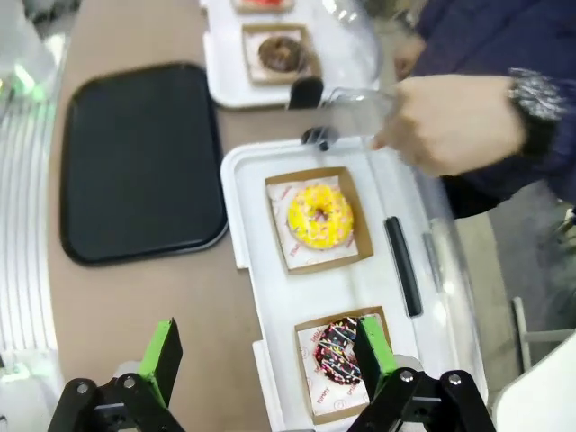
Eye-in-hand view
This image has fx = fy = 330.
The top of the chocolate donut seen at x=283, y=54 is 34 millimetres above the table.
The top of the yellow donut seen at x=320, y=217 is 43 millimetres above the table.
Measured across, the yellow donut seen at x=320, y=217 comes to 92 millimetres.
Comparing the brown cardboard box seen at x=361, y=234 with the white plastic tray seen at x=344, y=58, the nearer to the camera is the brown cardboard box.
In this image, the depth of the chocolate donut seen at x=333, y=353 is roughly 395 millimetres.
